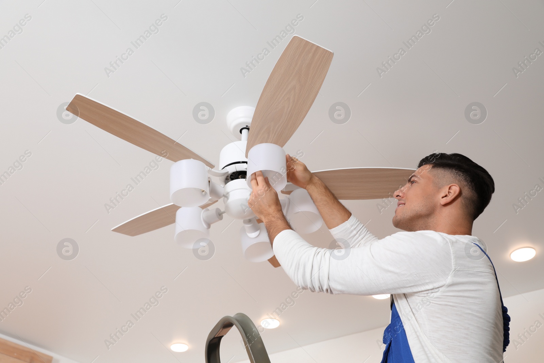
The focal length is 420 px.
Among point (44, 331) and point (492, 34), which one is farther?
point (44, 331)

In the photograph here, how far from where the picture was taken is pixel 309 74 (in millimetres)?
1069

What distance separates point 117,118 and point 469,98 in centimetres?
127

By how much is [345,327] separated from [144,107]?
2675 millimetres

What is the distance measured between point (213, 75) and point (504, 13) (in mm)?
952

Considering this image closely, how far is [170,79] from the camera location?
1.45 meters

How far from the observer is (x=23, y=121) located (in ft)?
5.28

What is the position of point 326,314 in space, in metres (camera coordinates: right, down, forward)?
(0.42, 1.03, 3.28)

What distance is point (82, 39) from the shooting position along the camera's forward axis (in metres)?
1.32

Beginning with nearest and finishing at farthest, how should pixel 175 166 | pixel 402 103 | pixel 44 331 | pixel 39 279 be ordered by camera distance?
pixel 175 166 → pixel 402 103 → pixel 39 279 → pixel 44 331

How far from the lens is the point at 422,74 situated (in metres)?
1.50

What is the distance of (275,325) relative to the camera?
3385mm

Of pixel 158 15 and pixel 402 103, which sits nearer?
pixel 158 15

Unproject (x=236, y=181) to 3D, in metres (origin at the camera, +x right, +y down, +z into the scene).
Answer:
(-0.10, 0.00, 1.26)

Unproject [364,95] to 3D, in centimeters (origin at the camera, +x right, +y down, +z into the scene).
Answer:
(34, -32, 156)

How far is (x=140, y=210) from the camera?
205 centimetres

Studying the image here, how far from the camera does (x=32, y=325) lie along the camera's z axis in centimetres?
320

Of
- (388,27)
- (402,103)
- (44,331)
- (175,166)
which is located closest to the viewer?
(175,166)

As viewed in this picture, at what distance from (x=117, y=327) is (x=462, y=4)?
310 cm

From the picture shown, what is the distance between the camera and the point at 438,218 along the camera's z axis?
122 centimetres

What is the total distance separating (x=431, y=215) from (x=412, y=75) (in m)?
0.55

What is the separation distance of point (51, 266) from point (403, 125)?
213 centimetres

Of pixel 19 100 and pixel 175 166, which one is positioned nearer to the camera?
pixel 175 166
